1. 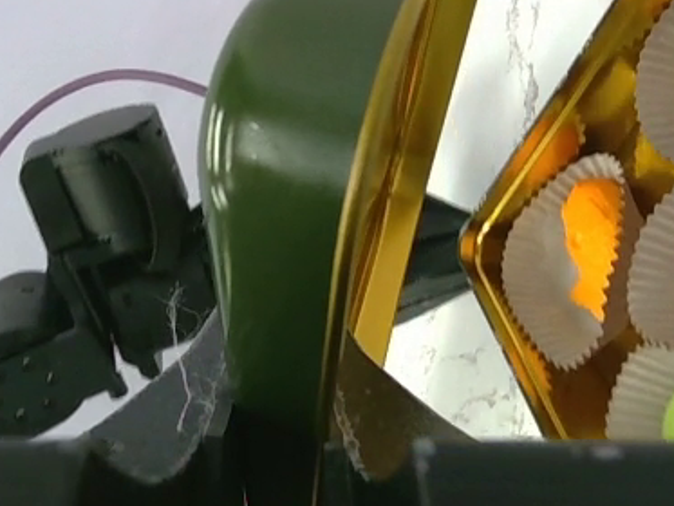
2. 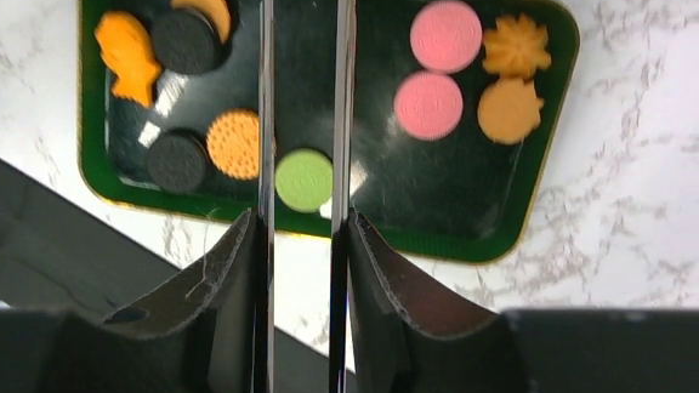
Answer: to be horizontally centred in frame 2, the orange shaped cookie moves right.
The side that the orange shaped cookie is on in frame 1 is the right.
